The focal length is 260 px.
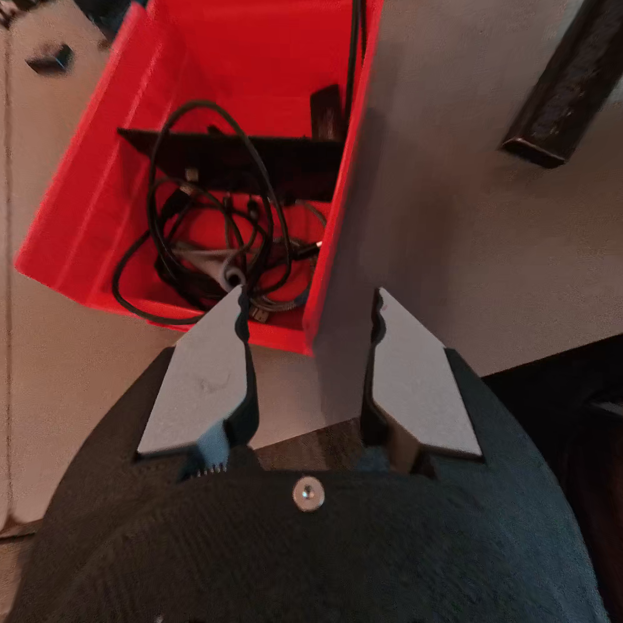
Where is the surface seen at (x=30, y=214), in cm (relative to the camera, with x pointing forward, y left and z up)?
(33.2, 35.7, 12.3)

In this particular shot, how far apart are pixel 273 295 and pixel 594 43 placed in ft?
1.191

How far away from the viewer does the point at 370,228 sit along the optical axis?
0.833ft

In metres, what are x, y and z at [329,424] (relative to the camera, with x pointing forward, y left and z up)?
(0.220, -0.015, -0.095)

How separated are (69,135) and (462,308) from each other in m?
0.529

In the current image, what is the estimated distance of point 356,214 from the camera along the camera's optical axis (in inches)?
10.22

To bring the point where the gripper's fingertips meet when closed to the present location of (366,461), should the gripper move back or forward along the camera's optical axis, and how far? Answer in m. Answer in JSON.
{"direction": "back", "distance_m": 0.091}

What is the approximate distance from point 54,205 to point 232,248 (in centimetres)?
13.1

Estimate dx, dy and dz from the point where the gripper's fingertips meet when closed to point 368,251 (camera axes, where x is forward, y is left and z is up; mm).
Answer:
(96, -55, 42)

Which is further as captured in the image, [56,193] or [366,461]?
[56,193]

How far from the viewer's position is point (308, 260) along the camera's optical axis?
0.250 metres

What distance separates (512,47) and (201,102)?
321mm

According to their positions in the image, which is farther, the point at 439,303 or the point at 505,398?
the point at 505,398

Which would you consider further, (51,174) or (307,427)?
(51,174)

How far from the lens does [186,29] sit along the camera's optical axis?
25.1 cm

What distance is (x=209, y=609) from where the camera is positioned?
0.038m

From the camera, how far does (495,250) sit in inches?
9.03

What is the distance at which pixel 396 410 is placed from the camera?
0.227ft

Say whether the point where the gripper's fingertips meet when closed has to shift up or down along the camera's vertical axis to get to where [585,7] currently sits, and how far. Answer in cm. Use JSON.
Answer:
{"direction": "up", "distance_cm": 26.3}

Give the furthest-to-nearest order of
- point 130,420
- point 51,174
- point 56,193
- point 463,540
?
point 51,174
point 56,193
point 130,420
point 463,540

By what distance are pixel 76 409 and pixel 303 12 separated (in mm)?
423

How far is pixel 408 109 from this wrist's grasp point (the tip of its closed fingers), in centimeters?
25.5

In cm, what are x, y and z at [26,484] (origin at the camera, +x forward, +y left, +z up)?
(25.1, 27.4, -16.7)

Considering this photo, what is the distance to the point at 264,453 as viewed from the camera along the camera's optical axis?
65.0 centimetres

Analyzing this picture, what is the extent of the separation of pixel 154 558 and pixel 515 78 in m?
0.420

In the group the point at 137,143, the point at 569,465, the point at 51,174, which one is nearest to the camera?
the point at 137,143

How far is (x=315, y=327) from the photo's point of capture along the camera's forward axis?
0.201 meters
